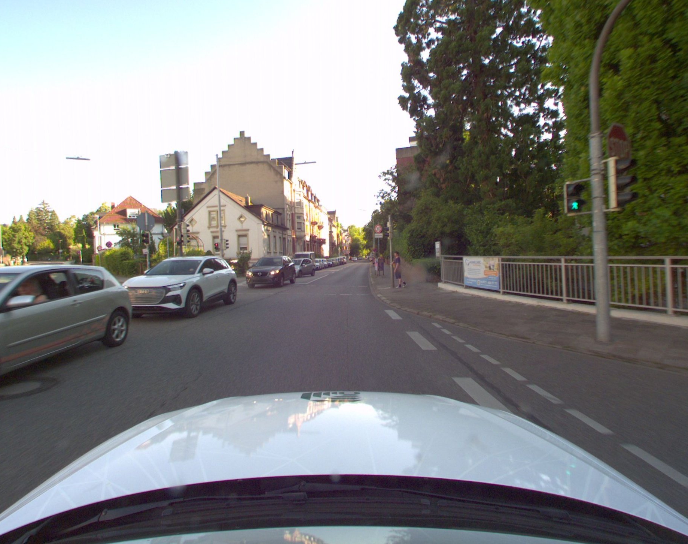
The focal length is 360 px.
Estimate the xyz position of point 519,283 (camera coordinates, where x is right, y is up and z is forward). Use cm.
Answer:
(594, -37, 1277)

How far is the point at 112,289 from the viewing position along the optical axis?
607 cm

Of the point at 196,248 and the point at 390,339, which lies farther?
the point at 196,248

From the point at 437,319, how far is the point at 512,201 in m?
18.5

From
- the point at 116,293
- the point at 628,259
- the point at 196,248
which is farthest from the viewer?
the point at 196,248

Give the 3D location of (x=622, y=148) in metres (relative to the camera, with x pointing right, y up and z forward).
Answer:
(5.05, 2.24, 6.81)

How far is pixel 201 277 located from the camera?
9791mm

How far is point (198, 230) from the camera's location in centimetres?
4170

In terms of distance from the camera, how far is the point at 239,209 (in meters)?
41.1

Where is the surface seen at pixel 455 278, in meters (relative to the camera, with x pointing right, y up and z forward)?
(4.23, -0.23, 14.21)

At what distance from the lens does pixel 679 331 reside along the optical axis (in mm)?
6869

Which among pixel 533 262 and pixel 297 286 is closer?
pixel 533 262

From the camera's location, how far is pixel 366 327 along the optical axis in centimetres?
800

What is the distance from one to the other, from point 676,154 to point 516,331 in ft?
15.1

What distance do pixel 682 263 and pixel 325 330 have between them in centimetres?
756

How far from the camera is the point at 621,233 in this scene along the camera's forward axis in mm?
8617

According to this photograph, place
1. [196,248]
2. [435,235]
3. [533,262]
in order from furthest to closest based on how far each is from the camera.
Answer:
[196,248] → [435,235] → [533,262]

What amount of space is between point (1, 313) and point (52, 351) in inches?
38.3

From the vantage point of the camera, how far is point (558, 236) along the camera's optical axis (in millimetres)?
12867

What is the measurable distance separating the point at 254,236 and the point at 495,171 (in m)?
26.9

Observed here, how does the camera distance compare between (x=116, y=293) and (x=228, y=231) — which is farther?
(x=228, y=231)

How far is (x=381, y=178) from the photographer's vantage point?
34.4m

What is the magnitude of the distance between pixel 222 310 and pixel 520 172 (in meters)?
22.0
